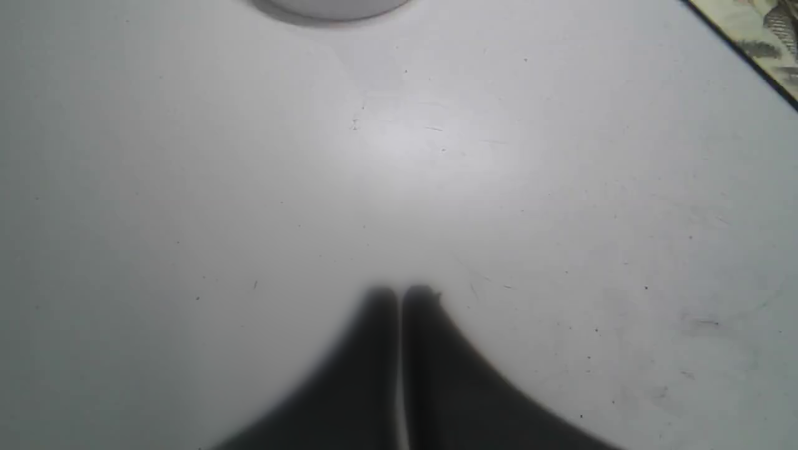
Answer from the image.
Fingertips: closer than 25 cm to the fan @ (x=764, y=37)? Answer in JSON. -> {"result": false}
